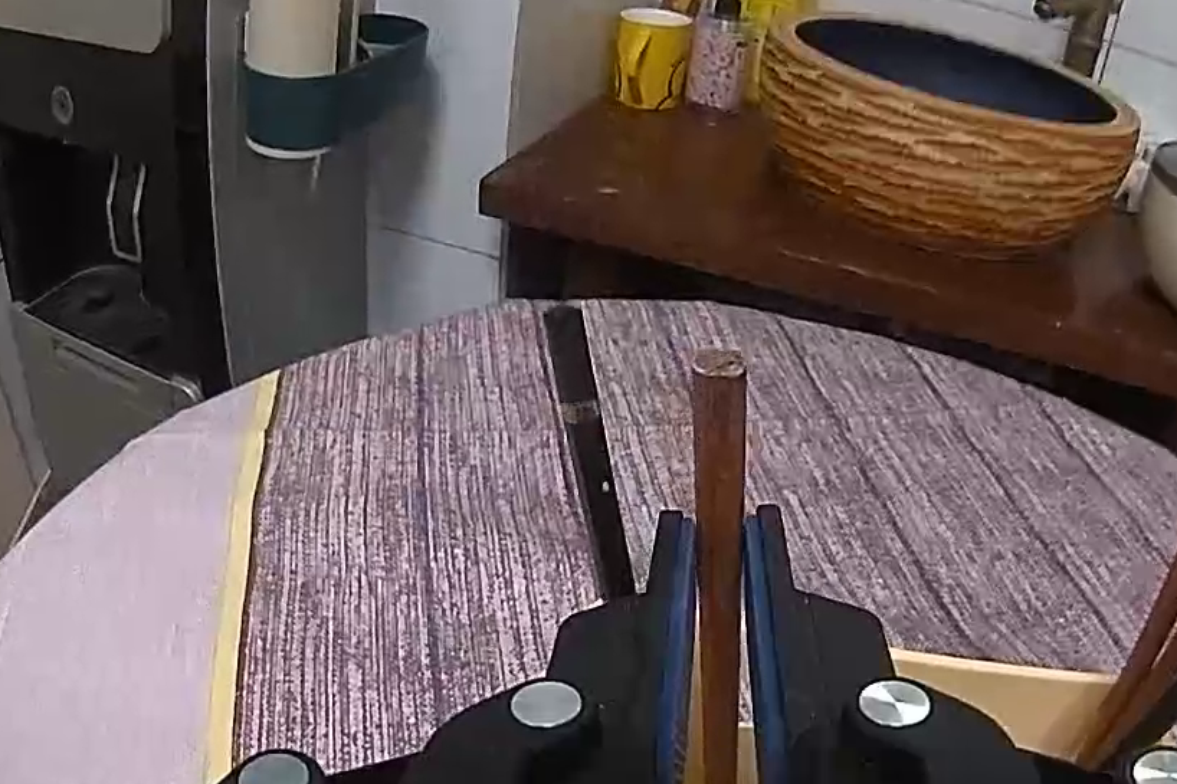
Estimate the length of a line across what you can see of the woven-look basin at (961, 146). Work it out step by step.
True size ~ 33.8 cm
Edges: (760, 84), (1115, 194)
Size in the image = sqrt((1115 - 760)**2 + (194 - 84)**2) = 372 px
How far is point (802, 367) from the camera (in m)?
0.572
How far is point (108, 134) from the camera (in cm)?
58.0
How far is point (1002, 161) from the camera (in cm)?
68.3
